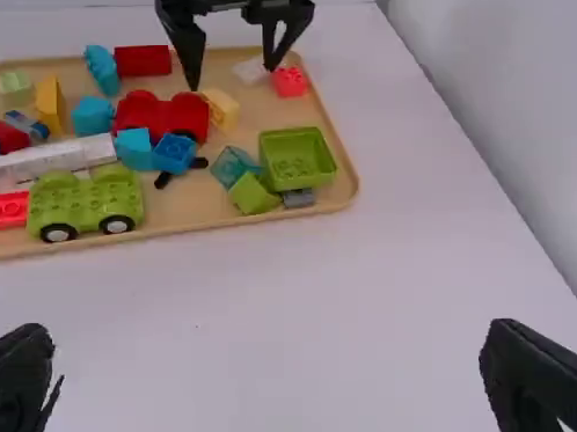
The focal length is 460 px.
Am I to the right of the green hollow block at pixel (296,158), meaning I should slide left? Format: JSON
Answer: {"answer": false}
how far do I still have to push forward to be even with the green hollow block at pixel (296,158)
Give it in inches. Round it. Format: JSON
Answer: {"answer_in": 13}
